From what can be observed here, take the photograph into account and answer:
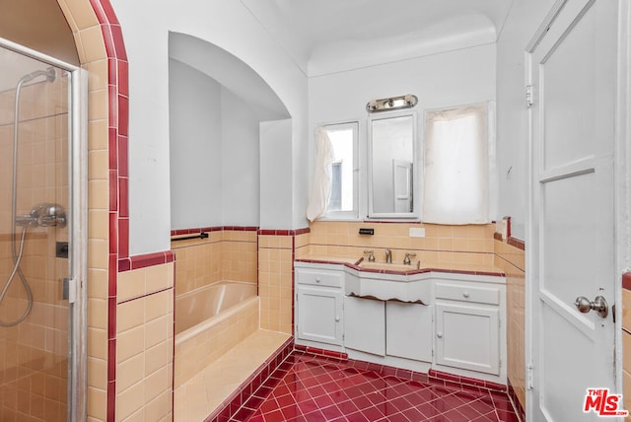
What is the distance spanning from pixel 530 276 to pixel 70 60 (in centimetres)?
244

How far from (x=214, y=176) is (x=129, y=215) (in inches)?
84.6

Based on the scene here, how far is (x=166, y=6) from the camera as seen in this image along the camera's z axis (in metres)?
1.43

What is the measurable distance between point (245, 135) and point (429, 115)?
76.3 inches

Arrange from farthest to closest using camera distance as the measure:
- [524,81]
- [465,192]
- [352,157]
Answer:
[352,157] > [465,192] > [524,81]

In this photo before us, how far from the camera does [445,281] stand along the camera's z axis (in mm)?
2266

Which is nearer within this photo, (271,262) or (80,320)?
(80,320)

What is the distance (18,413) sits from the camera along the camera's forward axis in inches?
46.6

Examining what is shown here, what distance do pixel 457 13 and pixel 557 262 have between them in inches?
83.6

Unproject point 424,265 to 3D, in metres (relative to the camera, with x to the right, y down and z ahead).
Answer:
(0.93, 0.47, 2.48)

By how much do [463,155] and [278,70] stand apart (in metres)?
1.75

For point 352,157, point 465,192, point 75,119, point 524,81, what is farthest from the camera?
point 352,157

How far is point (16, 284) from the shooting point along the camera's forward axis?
45.9 inches

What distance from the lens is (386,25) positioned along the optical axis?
8.28 feet

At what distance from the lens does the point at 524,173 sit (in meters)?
1.70

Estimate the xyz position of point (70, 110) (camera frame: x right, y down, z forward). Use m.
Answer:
(-1.00, -0.41, 1.19)

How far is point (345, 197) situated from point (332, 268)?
0.77 metres

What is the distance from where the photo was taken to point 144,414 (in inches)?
51.3

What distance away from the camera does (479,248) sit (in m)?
2.51

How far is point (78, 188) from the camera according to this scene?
121 cm

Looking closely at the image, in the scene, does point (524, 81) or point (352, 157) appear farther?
point (352, 157)

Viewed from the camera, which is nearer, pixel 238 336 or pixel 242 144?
pixel 238 336

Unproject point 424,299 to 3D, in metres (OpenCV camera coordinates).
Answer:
(0.86, 0.69, 2.29)
